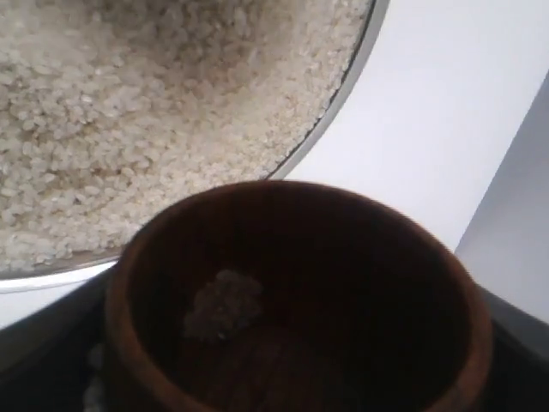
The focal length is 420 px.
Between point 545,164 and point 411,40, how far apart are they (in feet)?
0.724

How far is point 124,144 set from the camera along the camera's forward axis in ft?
0.529

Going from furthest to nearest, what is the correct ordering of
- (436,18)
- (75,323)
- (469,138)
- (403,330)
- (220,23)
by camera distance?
(469,138), (436,18), (220,23), (403,330), (75,323)

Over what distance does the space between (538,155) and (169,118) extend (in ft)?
1.100

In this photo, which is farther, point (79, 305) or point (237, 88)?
point (237, 88)

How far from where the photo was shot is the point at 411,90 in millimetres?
242

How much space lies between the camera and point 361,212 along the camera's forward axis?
0.110 metres

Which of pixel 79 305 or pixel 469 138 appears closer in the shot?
pixel 79 305

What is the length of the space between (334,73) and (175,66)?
0.061m

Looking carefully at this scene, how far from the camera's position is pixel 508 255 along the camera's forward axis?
1.318 feet

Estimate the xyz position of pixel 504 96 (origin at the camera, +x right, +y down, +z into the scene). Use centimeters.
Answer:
(15.5, -6.2, 28.6)

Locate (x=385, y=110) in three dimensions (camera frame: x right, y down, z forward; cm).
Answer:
(6.4, -4.5, 24.2)

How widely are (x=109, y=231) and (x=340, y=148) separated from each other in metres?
0.136

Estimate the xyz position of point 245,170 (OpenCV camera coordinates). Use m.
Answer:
(-0.012, -0.008, 0.178)

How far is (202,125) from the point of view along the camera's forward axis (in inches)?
6.60

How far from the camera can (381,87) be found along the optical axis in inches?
9.08

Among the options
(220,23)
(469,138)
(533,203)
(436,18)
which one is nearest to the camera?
(220,23)

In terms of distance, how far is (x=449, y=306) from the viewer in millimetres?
90

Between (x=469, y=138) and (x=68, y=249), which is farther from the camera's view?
(x=469, y=138)

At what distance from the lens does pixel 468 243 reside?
0.420 m

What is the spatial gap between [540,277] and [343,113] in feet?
0.899

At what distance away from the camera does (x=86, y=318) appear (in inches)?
3.11

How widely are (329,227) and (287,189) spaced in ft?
0.051
